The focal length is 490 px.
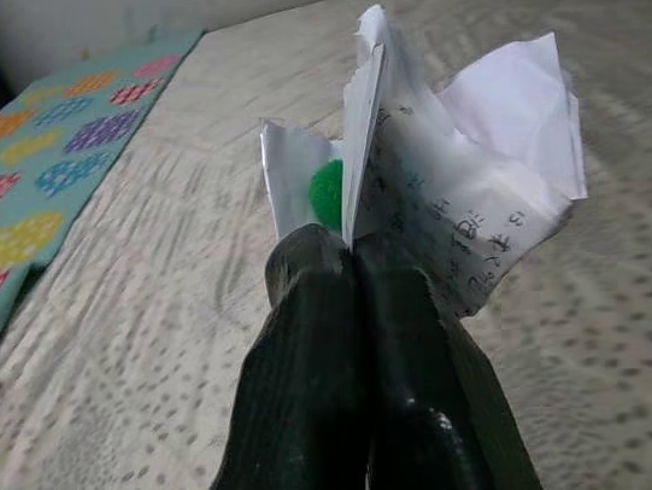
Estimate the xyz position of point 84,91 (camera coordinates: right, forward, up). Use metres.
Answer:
(-0.571, 1.122, 0.362)

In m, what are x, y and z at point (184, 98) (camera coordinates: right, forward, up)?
(-0.274, 0.926, 0.282)

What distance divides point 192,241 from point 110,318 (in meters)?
0.12

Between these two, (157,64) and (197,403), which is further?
(157,64)

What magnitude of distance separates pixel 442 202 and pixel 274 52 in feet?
3.22

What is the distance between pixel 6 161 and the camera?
2.917 ft

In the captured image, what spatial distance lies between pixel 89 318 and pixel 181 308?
101mm

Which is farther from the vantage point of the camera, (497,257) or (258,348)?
(497,257)

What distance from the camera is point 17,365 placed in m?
0.44

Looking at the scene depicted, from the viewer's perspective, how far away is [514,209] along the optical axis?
0.10 m

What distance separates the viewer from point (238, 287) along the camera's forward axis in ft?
1.47

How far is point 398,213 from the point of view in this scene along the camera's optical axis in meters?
0.12

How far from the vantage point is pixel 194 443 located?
0.33 metres

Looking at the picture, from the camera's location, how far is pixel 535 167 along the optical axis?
0.352 feet

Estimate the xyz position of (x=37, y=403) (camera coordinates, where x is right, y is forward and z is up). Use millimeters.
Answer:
(-239, 399, -131)

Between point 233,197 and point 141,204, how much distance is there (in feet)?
0.46

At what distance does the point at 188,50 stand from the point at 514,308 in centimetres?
109.6

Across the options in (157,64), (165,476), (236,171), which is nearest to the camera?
(165,476)

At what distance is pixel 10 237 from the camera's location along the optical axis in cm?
64.8

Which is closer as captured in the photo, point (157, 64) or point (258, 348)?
point (258, 348)

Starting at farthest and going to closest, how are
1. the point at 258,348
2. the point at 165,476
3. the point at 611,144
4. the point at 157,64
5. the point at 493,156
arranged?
the point at 157,64 > the point at 611,144 > the point at 165,476 > the point at 493,156 > the point at 258,348

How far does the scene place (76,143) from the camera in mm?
874

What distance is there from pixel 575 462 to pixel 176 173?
0.57 metres
